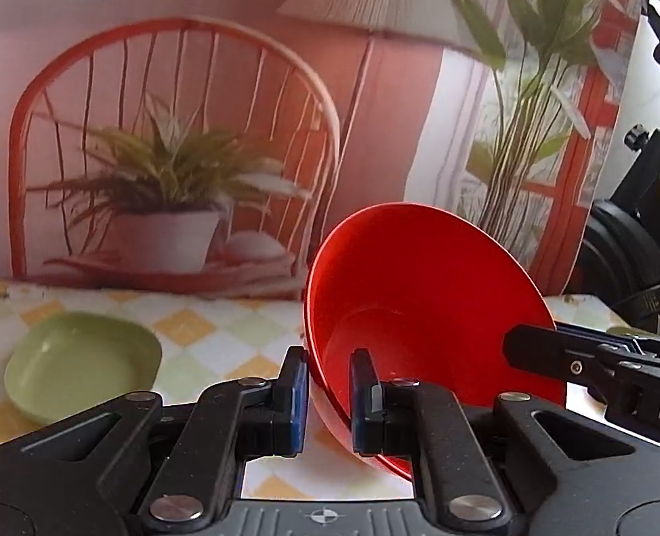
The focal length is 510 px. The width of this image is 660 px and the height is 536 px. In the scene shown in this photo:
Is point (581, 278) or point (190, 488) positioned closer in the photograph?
point (190, 488)

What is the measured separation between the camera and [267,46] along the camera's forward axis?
0.525 m

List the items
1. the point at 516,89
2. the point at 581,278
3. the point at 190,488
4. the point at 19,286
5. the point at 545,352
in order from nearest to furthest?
the point at 190,488 → the point at 545,352 → the point at 19,286 → the point at 516,89 → the point at 581,278

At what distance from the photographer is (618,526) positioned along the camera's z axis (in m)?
0.052

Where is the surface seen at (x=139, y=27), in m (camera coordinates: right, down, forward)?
(-0.199, -0.247, 0.457)

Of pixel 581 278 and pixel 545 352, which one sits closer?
pixel 545 352

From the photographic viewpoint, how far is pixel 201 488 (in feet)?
0.213

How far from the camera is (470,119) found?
0.692 m

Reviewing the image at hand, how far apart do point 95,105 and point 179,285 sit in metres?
0.280

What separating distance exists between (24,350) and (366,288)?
399mm

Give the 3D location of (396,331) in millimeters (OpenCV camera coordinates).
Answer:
(29, 28, 219)

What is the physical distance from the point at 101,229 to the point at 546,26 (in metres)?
0.688

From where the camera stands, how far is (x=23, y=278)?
60.3cm

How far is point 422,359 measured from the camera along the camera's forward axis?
21.8 cm

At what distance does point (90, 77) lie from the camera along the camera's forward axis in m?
0.471

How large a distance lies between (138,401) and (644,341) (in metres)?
0.192

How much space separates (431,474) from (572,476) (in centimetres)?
2.2

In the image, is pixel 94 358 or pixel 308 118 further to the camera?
pixel 308 118

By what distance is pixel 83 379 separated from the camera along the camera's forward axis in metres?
0.456

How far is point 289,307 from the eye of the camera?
2.082ft

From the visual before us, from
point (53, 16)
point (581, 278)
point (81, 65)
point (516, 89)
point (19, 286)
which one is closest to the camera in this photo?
point (53, 16)

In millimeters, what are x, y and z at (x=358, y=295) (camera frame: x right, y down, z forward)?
(12, 11, 212)

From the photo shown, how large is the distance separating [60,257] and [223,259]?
228 millimetres
